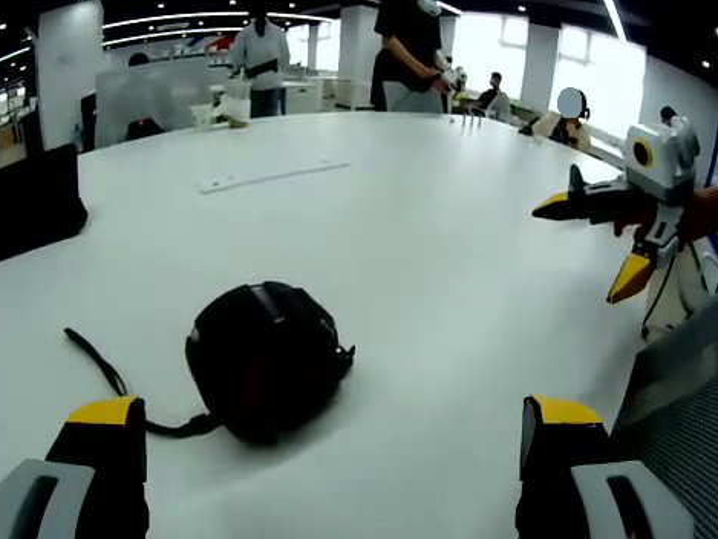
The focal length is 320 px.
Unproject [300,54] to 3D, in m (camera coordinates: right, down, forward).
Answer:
(-1.167, -4.466, 5.605)

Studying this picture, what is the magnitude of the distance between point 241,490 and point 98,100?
1.23 meters

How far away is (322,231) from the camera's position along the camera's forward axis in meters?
0.41

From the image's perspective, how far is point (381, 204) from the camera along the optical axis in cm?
49.8

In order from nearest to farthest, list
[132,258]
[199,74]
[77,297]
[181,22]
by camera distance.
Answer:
[77,297] → [132,258] → [199,74] → [181,22]

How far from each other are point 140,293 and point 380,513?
0.960 ft

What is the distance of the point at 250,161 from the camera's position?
63.1 cm

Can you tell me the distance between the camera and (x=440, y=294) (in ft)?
1.07

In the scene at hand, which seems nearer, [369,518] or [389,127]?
[369,518]

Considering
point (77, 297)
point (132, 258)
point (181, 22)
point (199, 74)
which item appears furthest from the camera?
point (181, 22)

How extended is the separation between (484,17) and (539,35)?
115.8 centimetres

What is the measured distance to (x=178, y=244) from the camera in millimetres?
355

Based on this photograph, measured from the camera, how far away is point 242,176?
1.812 feet

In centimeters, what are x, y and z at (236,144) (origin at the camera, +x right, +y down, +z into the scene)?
(-31.4, -32.0, 75.0)

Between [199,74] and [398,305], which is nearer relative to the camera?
[398,305]

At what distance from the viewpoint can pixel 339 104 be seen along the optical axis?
5356 mm

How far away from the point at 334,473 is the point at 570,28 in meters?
5.96

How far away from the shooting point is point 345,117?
3.915 ft

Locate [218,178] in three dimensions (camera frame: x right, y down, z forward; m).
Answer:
(-0.259, -0.166, 0.541)

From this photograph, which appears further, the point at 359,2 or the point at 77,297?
the point at 359,2

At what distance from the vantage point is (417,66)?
4.427ft

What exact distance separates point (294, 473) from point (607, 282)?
18.10 inches

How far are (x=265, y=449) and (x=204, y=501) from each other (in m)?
0.06
